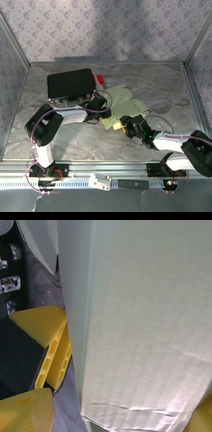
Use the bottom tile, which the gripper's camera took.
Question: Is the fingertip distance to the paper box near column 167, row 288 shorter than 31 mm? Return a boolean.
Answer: false

